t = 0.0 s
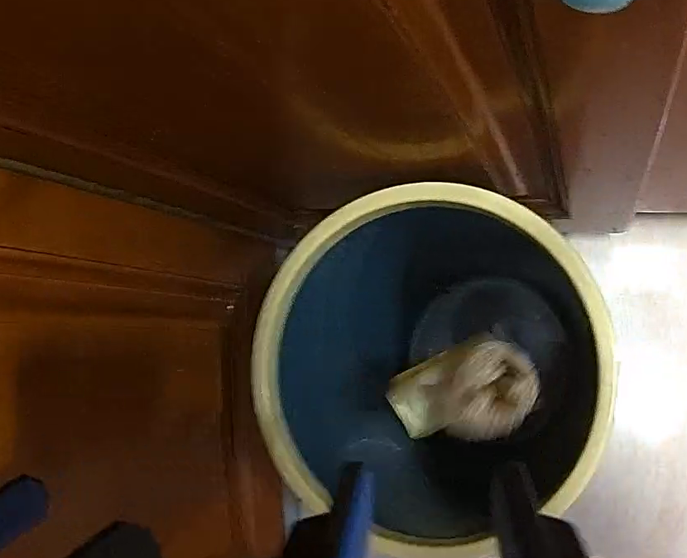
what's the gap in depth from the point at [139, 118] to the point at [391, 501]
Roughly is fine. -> 10 cm.
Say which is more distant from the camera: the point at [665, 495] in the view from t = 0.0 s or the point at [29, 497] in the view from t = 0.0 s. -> The point at [665, 495] in the view from t = 0.0 s.
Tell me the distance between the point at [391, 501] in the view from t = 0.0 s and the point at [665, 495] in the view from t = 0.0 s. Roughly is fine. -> 30 cm.
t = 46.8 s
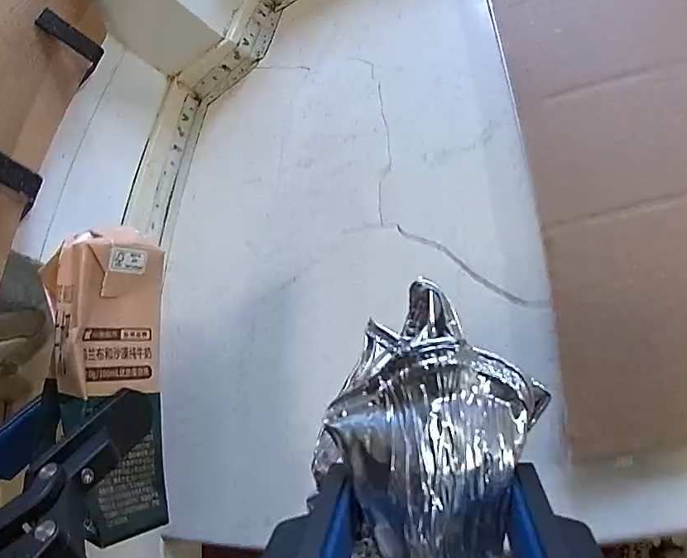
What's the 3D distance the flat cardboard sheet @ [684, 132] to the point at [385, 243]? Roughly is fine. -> 17 cm.
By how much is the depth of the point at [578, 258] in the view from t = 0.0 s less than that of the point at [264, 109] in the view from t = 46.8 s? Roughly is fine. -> 16 cm.
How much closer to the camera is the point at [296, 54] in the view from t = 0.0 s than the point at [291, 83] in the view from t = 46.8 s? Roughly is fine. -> 23 cm.
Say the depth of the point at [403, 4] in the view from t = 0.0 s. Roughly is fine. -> 15 cm.
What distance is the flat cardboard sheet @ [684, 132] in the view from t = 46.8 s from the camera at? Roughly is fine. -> 19 cm.
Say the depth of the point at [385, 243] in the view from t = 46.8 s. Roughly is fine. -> 28 cm.
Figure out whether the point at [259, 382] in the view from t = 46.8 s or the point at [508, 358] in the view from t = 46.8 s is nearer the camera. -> The point at [508, 358] in the view from t = 46.8 s.
